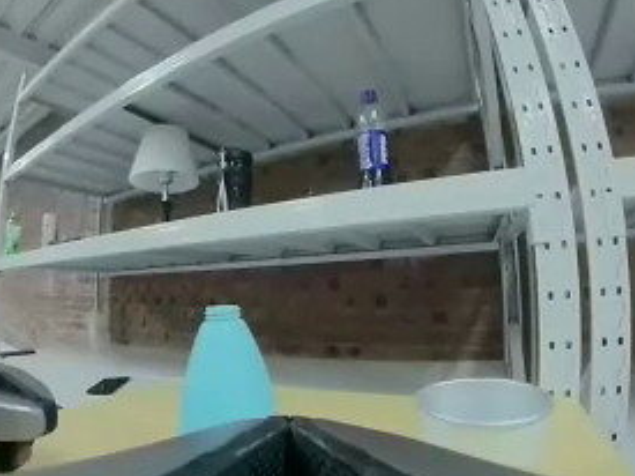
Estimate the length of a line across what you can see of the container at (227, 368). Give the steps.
True span ≈ 5.6 cm
Opposite edges: (186, 372), (263, 356)
Apparent span = √((263 - 186)² + (372 - 356)²) = 79 px
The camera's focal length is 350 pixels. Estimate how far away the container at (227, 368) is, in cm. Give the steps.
Depth = focal length · true span / apparent span = 350 · 5.6 / 79 = 24.8 cm
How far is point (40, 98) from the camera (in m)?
1.417
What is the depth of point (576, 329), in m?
0.338
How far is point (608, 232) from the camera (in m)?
0.332
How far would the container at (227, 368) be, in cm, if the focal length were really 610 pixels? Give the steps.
Depth = focal length · true span / apparent span = 610 · 5.6 / 79 = 43.2 cm
